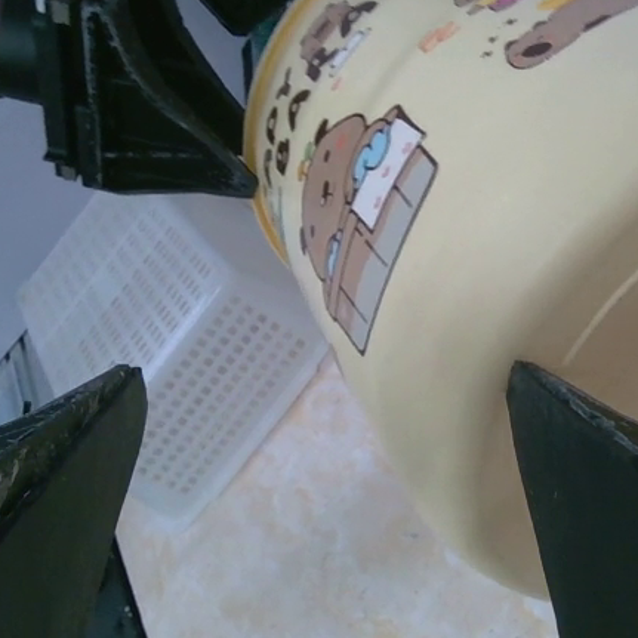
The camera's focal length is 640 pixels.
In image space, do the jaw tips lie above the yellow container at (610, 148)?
no

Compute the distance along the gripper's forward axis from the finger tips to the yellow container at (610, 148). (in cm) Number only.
2.6

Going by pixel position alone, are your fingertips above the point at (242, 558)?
yes

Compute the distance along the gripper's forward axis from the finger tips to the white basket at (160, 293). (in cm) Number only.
25.5

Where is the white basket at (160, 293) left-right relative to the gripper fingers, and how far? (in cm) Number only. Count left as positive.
14.5

